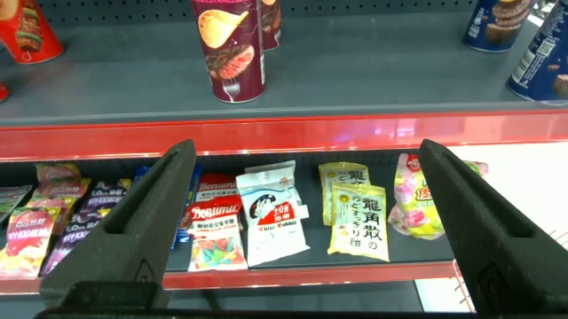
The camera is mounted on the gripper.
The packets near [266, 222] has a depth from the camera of 0.673 m.
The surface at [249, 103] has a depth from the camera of 0.338 m.
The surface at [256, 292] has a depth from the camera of 0.982 m.
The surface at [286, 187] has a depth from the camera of 0.716 m.
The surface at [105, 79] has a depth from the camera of 0.396 m.
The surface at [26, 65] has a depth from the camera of 0.434 m.
